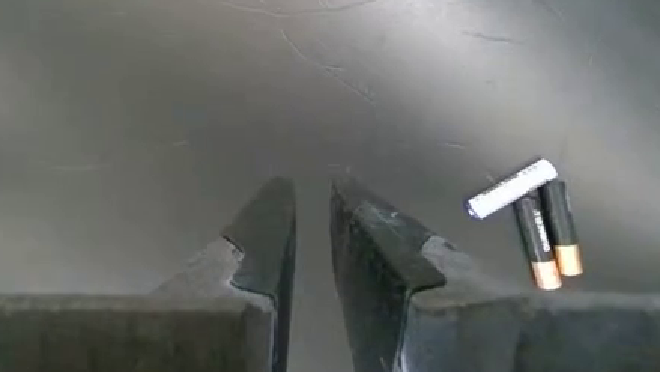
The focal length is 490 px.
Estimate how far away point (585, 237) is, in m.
0.234
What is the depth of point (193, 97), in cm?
28.3
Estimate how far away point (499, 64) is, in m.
0.245
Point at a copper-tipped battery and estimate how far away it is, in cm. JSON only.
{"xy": [554, 195], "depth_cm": 23.4}
